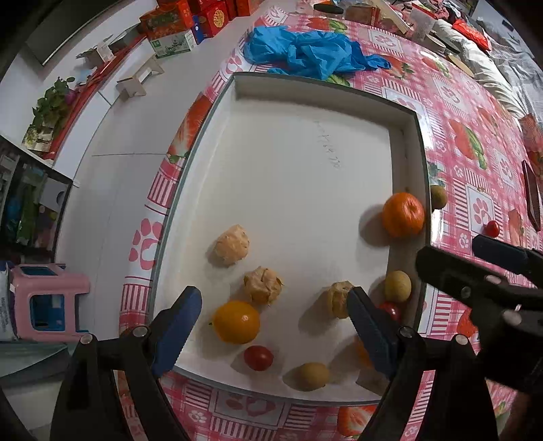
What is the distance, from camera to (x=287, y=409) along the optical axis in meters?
0.148

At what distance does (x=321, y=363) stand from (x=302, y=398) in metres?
0.038

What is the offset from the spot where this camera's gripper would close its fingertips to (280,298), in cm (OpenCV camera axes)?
(0.6, 2.0, 3.6)

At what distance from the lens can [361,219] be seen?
0.178 meters

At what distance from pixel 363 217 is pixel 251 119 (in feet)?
0.504

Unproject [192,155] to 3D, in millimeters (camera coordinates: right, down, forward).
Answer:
(-71, -66, 163)

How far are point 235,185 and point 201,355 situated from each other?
15.9 cm

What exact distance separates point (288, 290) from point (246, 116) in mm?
183

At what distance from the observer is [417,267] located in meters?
0.093

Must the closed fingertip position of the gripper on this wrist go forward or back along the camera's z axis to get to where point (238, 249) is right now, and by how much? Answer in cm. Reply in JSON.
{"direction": "forward", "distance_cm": 2.4}

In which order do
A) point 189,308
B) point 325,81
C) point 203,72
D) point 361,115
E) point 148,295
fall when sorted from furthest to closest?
point 203,72, point 361,115, point 325,81, point 148,295, point 189,308

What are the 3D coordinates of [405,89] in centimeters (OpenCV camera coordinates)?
(20.4, -22.1, 22.0)

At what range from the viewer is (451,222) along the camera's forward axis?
177 millimetres

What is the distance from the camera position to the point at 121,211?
0.791 m

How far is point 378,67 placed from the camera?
231mm

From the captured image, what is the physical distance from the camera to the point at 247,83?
0.629 ft

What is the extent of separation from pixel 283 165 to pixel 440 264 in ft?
0.508

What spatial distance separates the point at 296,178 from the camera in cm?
18.7

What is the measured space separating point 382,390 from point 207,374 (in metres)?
0.163

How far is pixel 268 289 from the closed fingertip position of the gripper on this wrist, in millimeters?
15

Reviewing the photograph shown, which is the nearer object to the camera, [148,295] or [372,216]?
[148,295]

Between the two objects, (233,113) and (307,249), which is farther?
(233,113)

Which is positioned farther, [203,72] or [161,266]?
[203,72]

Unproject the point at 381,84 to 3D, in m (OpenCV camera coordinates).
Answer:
(0.158, -0.215, 0.220)

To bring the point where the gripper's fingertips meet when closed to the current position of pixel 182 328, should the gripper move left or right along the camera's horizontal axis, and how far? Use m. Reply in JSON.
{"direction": "left", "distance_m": 0.043}

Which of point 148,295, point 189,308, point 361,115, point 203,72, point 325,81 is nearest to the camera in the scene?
point 189,308

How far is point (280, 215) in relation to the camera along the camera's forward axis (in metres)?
0.180
